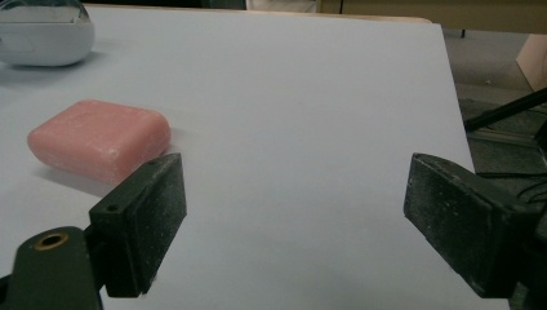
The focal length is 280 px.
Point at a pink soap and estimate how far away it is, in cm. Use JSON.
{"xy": [97, 140], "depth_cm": 16.5}
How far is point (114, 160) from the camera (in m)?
0.156
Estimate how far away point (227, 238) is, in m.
0.142
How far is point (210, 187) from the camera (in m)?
0.168
